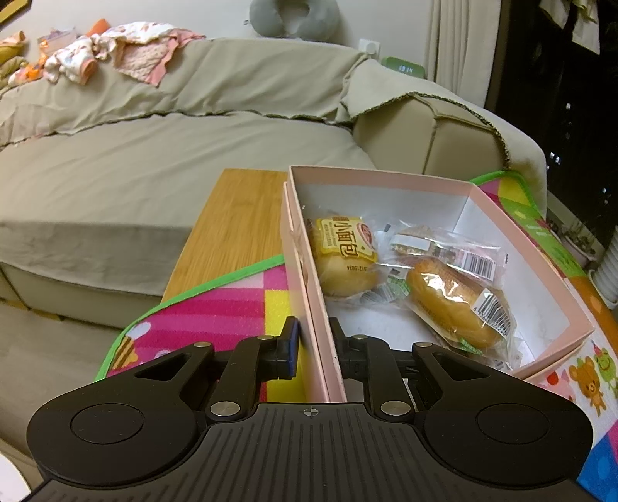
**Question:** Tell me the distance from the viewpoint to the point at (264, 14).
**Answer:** Close to 74.0cm.

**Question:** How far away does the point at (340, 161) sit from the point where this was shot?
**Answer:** It's 60.7cm away.

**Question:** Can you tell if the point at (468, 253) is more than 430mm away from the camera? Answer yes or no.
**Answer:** No.

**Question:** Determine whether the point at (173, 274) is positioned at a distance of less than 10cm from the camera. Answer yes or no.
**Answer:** No.

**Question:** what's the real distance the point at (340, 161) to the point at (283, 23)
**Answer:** My estimate is 68.2cm.

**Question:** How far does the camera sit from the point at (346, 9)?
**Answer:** The depth is 80.7cm.

